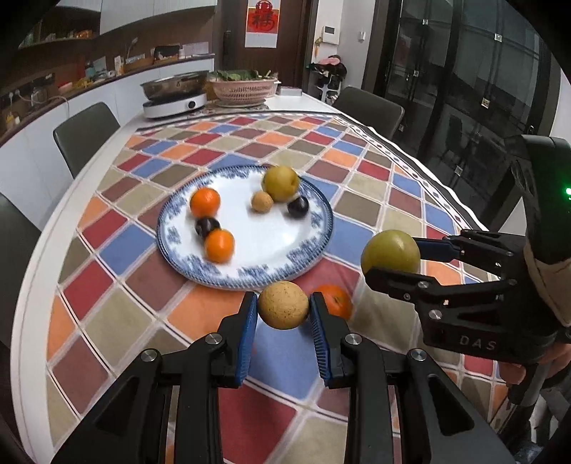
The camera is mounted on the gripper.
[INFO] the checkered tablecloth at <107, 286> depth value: 7.3 inches
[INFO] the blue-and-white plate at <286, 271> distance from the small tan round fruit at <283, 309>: 4.1 inches
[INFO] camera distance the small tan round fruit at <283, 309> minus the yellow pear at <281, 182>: -6.5 inches
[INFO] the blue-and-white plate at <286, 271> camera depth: 8.2 inches
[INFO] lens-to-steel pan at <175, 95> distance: 21.7 inches
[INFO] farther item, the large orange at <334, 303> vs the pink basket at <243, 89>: the pink basket
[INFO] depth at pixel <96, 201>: 11.1 inches
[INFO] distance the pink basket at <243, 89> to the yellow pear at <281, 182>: 21.5 inches
